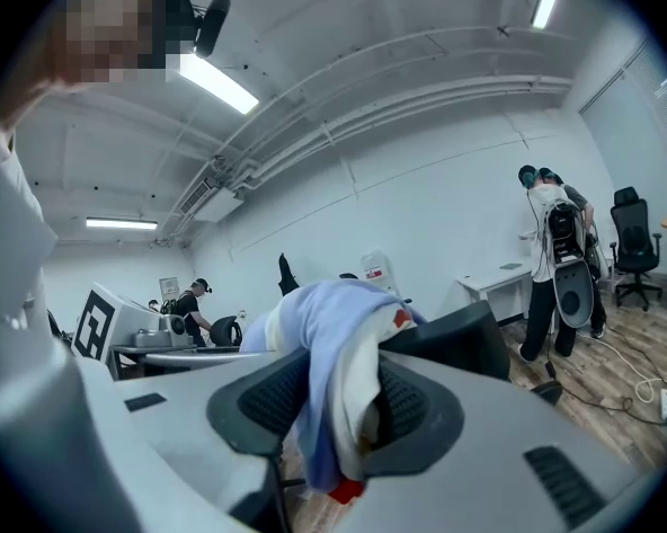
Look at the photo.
Along the camera's viewing axis, the point at x=194, y=218 is 2.6 m out.
In terms of distance to the camera, between the point at x=288, y=219 and the point at x=419, y=277 the larger belongs to the point at x=288, y=219.
For the point at x=296, y=124 versus the point at x=246, y=196, the deeper object is the point at x=246, y=196.
The picture puts the point at x=353, y=254 at a depth of 2.0 m.
